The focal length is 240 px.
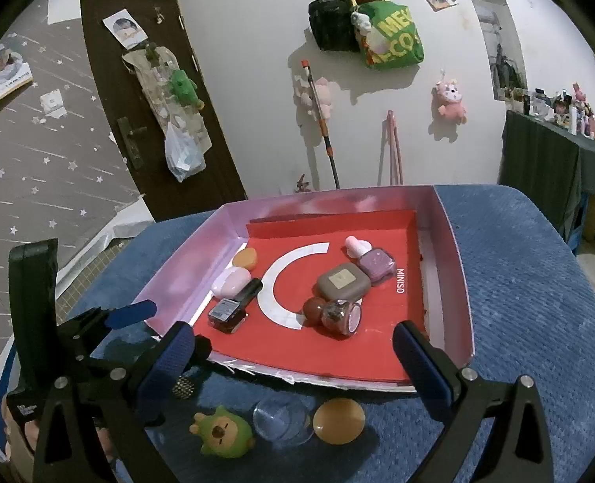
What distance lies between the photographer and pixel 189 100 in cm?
105.6

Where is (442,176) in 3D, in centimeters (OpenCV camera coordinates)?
(90.7, -42.2, 128.3)

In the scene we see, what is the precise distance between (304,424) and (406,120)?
1.452m

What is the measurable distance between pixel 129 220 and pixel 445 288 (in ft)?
3.246

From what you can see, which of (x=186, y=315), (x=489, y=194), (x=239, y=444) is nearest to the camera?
(x=239, y=444)

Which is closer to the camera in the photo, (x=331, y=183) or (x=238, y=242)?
(x=238, y=242)

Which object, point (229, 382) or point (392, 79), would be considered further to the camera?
point (392, 79)

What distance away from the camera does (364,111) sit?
3.937 ft

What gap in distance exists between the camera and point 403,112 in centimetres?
113.3

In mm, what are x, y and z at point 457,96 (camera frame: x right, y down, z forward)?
(843, -780, 896)

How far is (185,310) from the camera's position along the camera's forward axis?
29.3cm

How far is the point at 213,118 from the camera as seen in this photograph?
1.375 meters

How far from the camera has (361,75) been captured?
1.066m

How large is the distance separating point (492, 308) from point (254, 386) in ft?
0.798

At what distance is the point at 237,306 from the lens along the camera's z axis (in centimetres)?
24.9

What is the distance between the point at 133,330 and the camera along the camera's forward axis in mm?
284

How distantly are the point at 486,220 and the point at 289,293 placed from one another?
1.002ft
